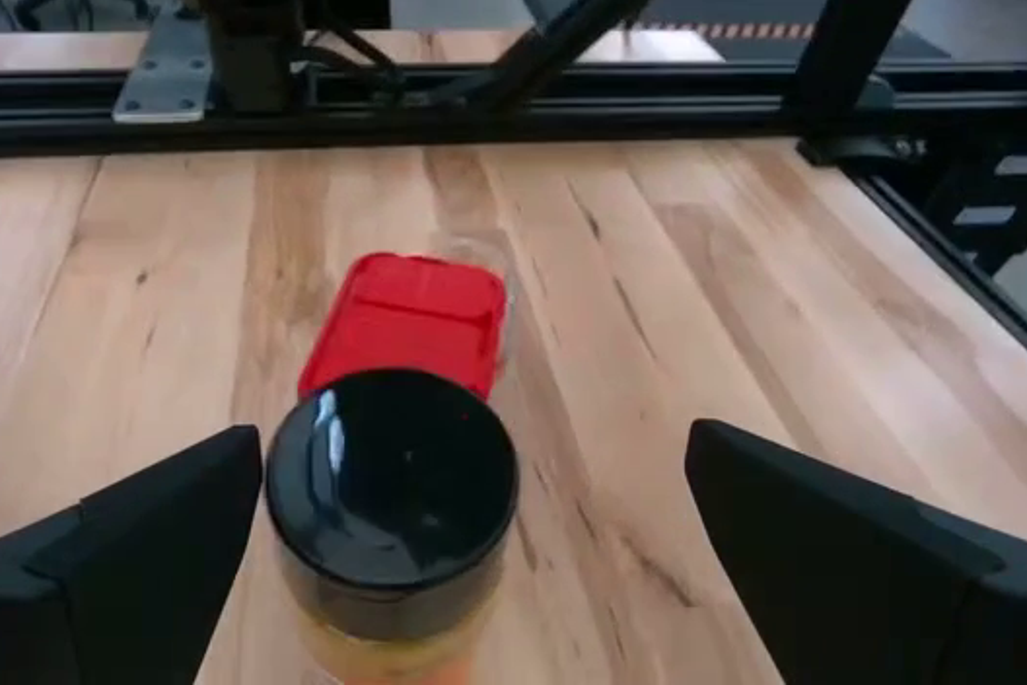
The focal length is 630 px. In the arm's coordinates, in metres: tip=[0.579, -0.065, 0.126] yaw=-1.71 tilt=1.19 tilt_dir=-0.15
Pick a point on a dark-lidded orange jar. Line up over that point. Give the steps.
Dark-lidded orange jar: at (389, 508)
Going straight down, the gripper lands at: (485, 452)
Gap right in the picture ~ -0.016 m
Gap up in the picture ~ -0.010 m
Picture right, in the arm's axes = (cos(yaw), sin(yaw)) = (cos(-1.71), sin(-1.71)) = (-0.139, -0.990)
Picture up, in the arm's axes = (-sin(yaw), cos(yaw)) = (0.990, -0.139)
Move = gap right * picture right + gap up * picture up = -0.016 * (-0.139, -0.990) + (-0.010) * (0.990, -0.139) = (-0.008, 0.017) m
Goal = tip + move = (0.579, -0.065) + (-0.008, 0.017) = (0.571, -0.048) m
Distance to move = sqrt((-0.008)**2 + 0.017**2) = 0.019 m
Lined up before the move (within 0.02 m)? 0.019 < 0.02, so yes
